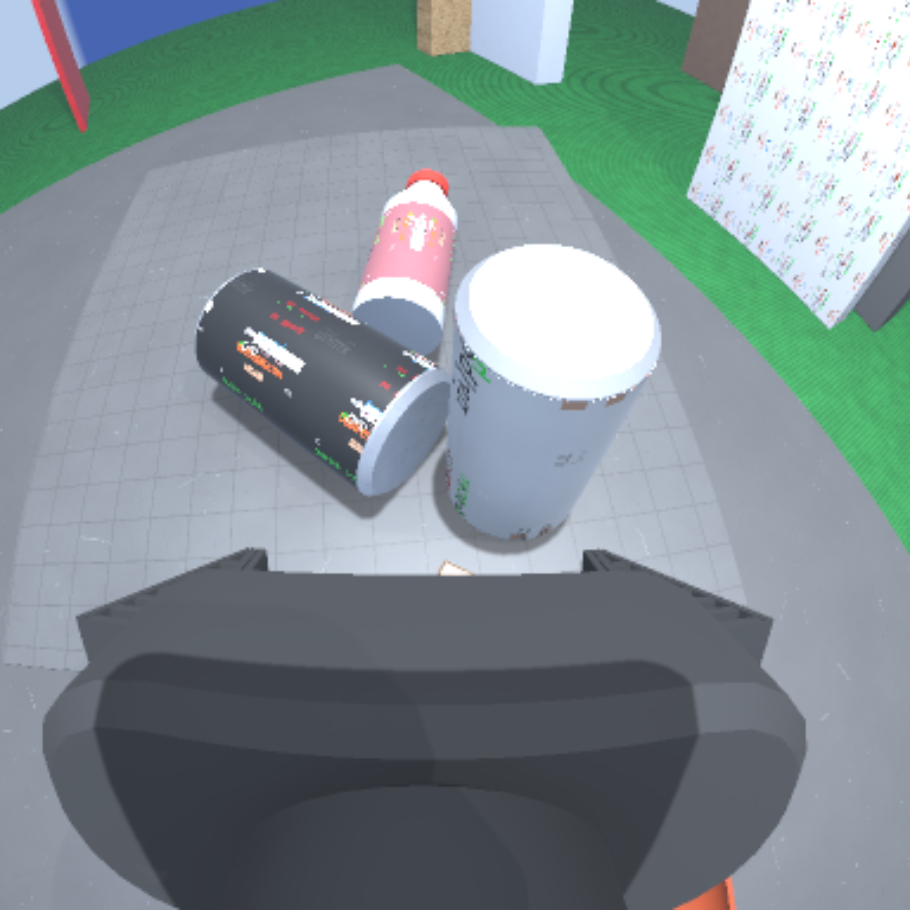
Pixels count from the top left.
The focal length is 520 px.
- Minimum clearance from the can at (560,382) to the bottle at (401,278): 0.048 meters
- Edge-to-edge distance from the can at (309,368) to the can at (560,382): 0.007 meters
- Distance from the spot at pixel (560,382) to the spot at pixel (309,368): 0.115 meters
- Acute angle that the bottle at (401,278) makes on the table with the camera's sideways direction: 84°
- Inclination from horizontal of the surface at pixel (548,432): 90°
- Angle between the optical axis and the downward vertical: 29°
